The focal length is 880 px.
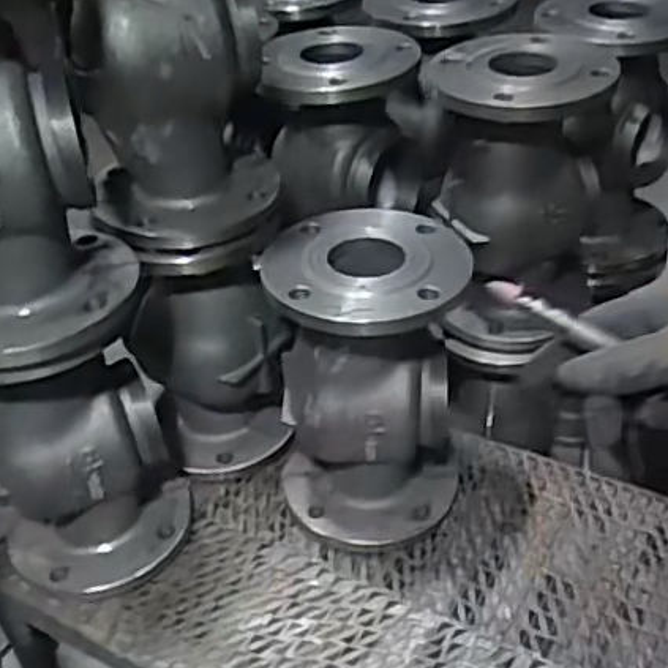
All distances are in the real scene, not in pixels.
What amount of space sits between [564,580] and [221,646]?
318mm

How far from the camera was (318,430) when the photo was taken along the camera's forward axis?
0.790 m

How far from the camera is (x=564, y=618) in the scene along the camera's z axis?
2.509 feet

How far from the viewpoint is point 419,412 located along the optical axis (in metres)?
0.802

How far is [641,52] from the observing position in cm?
90.4

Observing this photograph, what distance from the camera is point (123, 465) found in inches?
30.72

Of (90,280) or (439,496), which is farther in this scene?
(439,496)

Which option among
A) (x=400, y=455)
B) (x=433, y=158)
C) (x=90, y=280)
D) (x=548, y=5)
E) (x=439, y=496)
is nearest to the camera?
(x=90, y=280)

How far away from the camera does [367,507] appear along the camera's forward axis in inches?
34.19

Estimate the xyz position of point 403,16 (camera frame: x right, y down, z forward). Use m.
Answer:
(0.081, -0.366, 1.028)

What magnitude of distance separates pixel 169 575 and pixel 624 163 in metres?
0.680

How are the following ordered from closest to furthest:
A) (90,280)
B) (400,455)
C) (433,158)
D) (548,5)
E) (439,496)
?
(90,280) < (400,455) < (439,496) < (548,5) < (433,158)

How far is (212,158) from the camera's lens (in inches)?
31.42

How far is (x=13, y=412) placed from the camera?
73.2 centimetres

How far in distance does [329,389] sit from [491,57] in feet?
1.245

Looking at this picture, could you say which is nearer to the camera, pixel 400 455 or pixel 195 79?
pixel 195 79

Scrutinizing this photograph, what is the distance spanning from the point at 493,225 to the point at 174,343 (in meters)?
0.343

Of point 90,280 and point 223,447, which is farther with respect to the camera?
point 223,447

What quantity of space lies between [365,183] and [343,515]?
35.2cm

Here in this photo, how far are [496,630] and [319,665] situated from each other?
158 mm

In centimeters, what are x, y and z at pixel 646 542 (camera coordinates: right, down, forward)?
(30.2, 20.2, 83.2)

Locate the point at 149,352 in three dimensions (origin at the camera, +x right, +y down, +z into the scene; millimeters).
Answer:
(-189, 20, 908)

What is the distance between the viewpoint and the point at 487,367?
927mm
